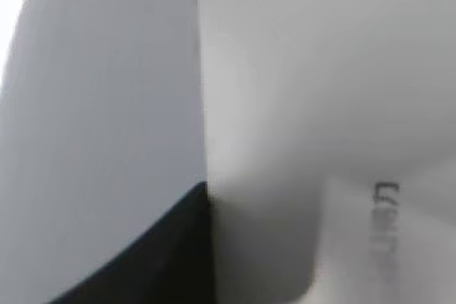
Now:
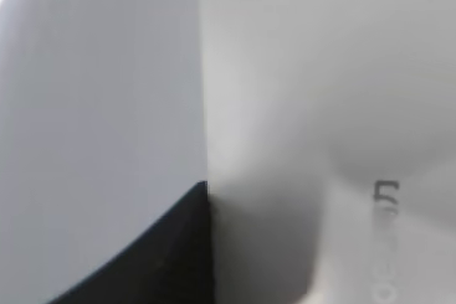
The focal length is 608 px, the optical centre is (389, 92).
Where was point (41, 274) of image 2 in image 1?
hidden
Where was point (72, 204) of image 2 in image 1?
hidden
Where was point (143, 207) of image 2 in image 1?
hidden
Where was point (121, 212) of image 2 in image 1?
hidden
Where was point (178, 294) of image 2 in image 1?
on the gripper
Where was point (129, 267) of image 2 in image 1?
on the gripper
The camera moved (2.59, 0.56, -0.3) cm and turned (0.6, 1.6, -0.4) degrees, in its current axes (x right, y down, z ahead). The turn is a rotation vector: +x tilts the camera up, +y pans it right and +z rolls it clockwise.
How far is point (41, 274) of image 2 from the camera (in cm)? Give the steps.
Match in image 1: hidden, so can't triangulate
Depth ≈ 14.7 cm
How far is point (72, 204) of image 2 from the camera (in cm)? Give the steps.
Match in image 1: hidden, so can't triangulate
Depth ≈ 14.3 cm
